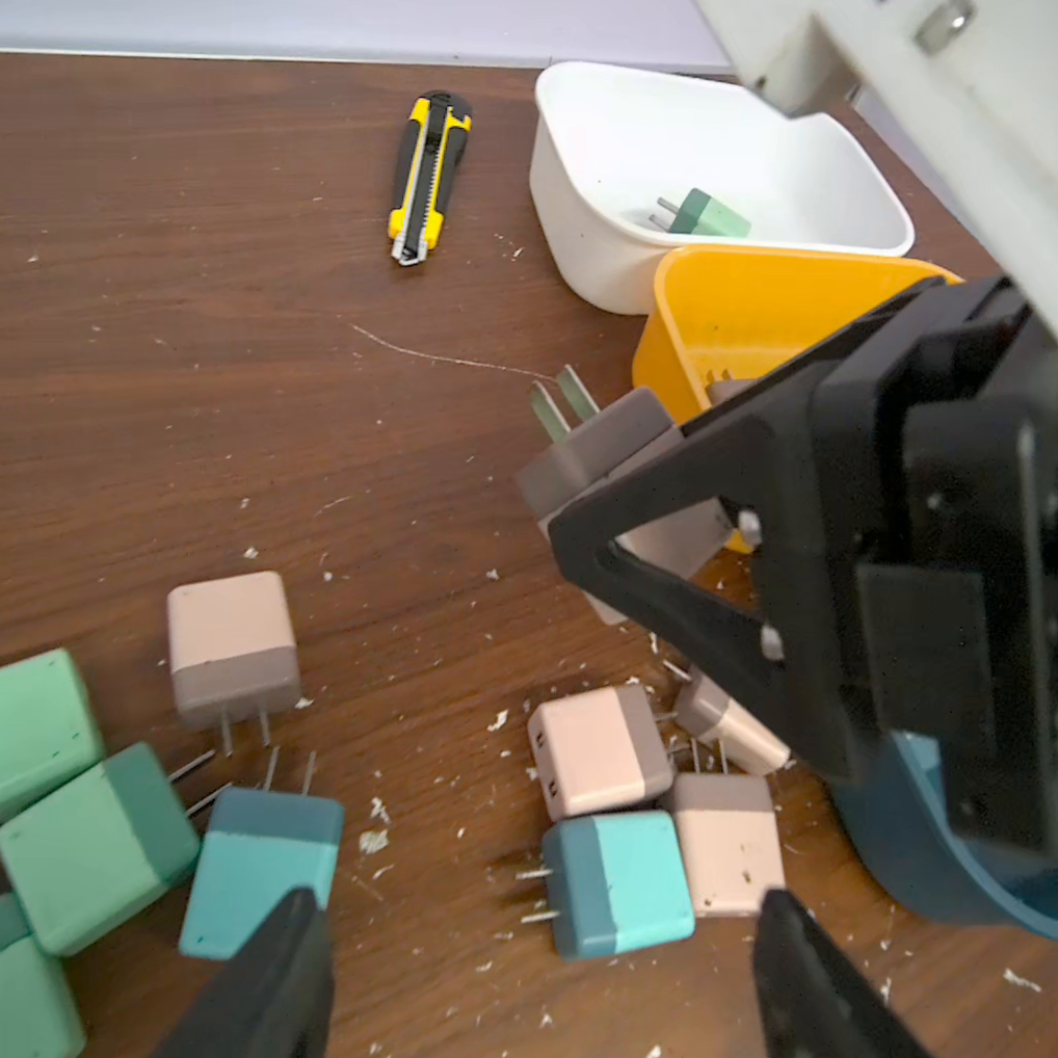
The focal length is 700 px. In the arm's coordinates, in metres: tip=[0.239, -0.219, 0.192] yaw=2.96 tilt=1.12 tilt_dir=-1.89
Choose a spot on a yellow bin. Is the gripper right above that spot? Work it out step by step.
Yellow bin: at (748, 306)
Spot straight below the gripper: (386, 991)
Gap right in the image ≈ 0.173 m
Gap up in the image ≈ 0.325 m
Image right, in the arm's axes = (cos(yaw), sin(yaw)) = (cos(2.96), sin(2.96)) = (-0.984, 0.181)
Image up, in the arm's axes = (-sin(yaw), cos(yaw)) = (-0.181, -0.984)
Move = gap right × image right + gap up × image up = 0.173 × (-0.984, 0.181) + 0.325 × (-0.181, -0.984) = (-0.229, -0.288) m
Goal = tip + move = (0.239, -0.219) + (-0.229, -0.288) = (0.010, -0.507) m
Distance to move = √((-0.229)² + (-0.288)²) = 0.368 m
Lined up (within 0.02 m)? 0.368 ≥ 0.02, so no
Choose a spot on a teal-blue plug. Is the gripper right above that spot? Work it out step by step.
Teal-blue plug: at (276, 834)
Spot straight below the gripper: (386, 991)
Gap right in the image ≈ -0.042 m
Gap up in the image ≈ 0.037 m
Image right, in the arm's axes = (cos(yaw), sin(yaw)) = (cos(2.96), sin(2.96)) = (-0.984, 0.181)
Image up, in the arm's axes = (-sin(yaw), cos(yaw)) = (-0.181, -0.984)
Move = gap right × image right + gap up × image up = -0.042 × (-0.984, 0.181) + 0.037 × (-0.181, -0.984) = (0.035, -0.044) m
Goal = tip + move = (0.239, -0.219) + (0.035, -0.044) = (0.274, -0.263) m
Distance to move = √(0.035² + (-0.044)²) = 0.056 m
Lined up (within 0.02 m)? 0.056 ≥ 0.02, so no
